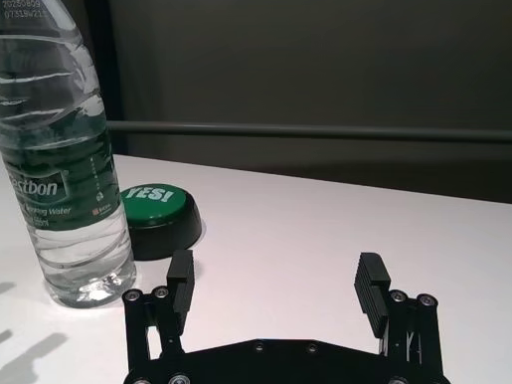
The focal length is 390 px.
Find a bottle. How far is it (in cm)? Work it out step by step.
Location: (39, 88)
Opposite edges: (0, 150), (104, 118)
Apparent size = √((104 - 0)² + (150 - 118)²) = 109 px
True size ≈ 5.7 cm
Depth = focal length · true size / apparent size = 390 · 5.7 / 109 = 20.4 cm
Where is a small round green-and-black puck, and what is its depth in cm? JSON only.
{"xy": [162, 212], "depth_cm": 32.4}
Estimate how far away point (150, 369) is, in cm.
10.7
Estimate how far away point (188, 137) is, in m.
0.97
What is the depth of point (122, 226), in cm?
25.9
